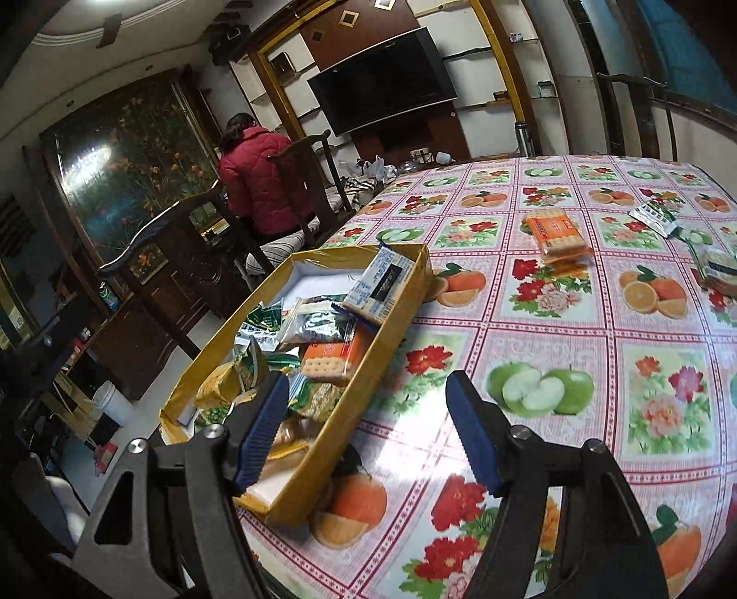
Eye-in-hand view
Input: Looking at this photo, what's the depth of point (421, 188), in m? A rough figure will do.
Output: 0.6
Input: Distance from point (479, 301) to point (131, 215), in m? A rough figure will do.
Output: 3.1
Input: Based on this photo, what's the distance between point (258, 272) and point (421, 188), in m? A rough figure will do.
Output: 1.0
